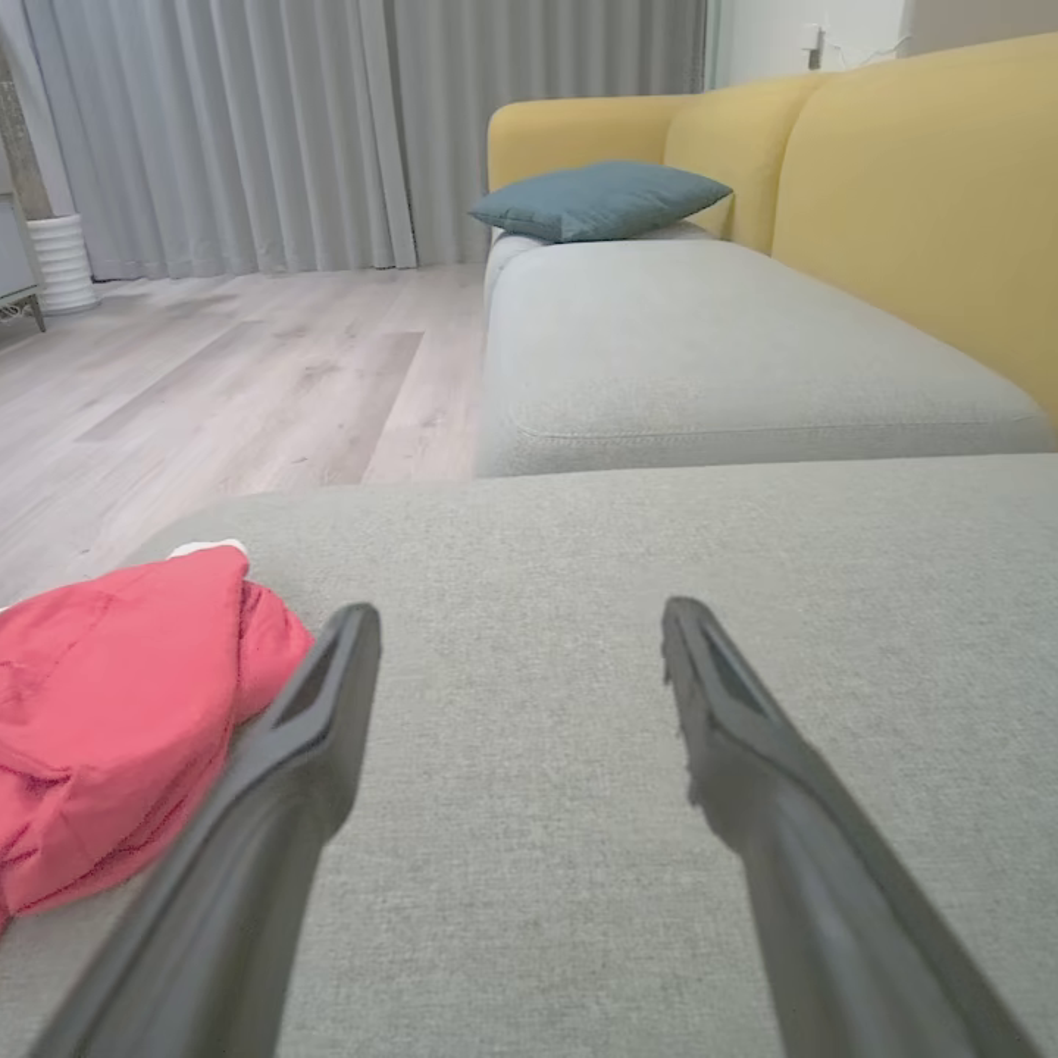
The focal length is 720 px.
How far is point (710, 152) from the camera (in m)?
1.936
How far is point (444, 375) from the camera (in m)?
1.957
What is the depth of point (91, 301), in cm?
298.4
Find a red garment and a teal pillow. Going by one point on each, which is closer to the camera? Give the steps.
Red garment: pixel (77, 700), depth: about 26.4 cm
Teal pillow: pixel (612, 200), depth: about 161.3 cm
Depths: 26.4 < 161.3
Closer to the camera: red garment
